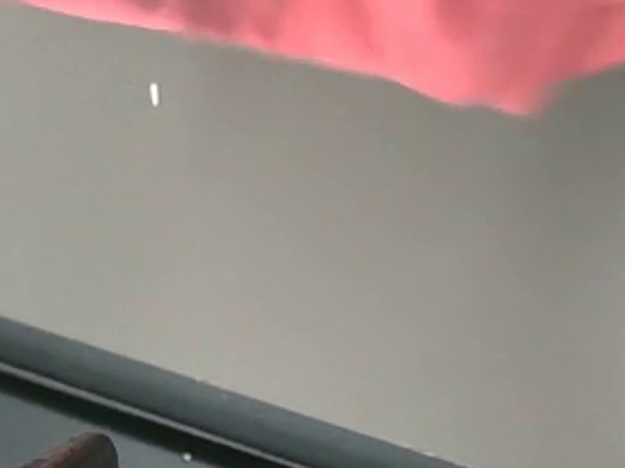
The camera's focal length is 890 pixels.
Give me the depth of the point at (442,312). 32.8 cm.
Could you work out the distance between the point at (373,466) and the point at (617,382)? 11.2 cm.
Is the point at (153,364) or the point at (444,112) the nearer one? The point at (444,112).
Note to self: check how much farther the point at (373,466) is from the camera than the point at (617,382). 5.8 cm.
